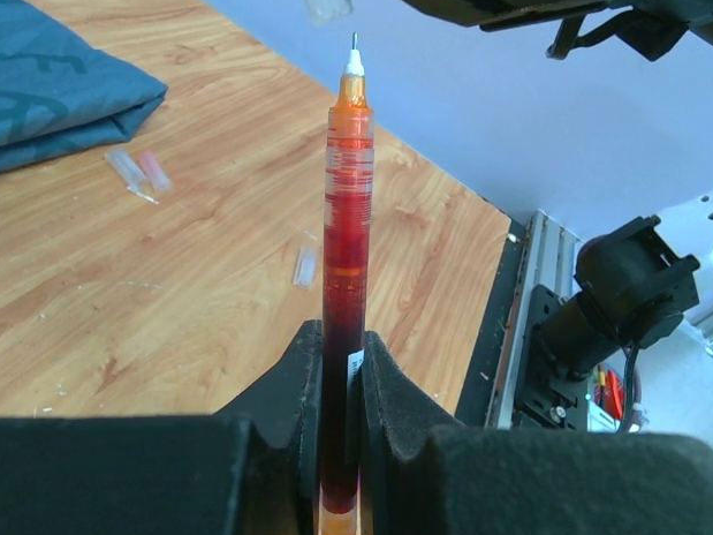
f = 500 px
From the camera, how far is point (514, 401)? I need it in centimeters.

roughly 42.5 centimeters

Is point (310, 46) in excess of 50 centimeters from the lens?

yes

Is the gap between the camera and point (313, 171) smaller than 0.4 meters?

no

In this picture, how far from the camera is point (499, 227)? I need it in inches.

roughly 25.4 inches

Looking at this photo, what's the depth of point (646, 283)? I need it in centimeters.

roughly 39.3 centimeters

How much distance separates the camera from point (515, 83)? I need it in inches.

roughly 26.7 inches

